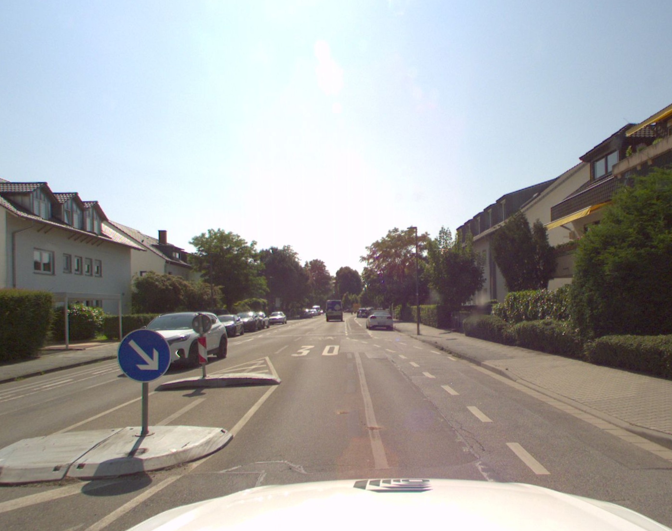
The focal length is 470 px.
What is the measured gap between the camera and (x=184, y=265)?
5363 cm

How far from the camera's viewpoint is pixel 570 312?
11710 millimetres

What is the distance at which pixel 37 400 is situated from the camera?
398 inches

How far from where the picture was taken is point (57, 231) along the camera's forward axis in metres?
30.1

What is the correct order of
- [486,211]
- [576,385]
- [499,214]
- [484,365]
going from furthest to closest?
1. [486,211]
2. [499,214]
3. [484,365]
4. [576,385]

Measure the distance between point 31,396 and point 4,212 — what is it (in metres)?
19.7

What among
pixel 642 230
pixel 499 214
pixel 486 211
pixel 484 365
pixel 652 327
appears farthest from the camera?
pixel 486 211

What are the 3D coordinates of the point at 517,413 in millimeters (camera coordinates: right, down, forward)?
(2701, 2157, 6452)

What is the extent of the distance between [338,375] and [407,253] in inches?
1754

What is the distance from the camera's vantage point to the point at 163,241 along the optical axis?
5800 cm

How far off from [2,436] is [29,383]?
724 centimetres

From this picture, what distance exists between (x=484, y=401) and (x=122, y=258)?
3796 centimetres

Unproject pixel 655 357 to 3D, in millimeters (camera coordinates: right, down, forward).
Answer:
(6090, 1717, 8101)

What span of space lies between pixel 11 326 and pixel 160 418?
12697 mm

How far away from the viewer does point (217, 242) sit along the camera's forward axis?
176 feet

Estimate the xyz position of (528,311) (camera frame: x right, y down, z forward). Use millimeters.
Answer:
(7073, 1635, 16144)

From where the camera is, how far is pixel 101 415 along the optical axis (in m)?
7.92

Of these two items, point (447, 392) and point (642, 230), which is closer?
point (447, 392)

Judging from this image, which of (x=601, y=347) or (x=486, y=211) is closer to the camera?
(x=601, y=347)

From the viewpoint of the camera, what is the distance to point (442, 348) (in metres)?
17.2

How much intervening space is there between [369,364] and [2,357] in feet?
41.3

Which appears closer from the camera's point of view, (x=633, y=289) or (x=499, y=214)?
(x=633, y=289)

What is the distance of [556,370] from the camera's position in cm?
1013
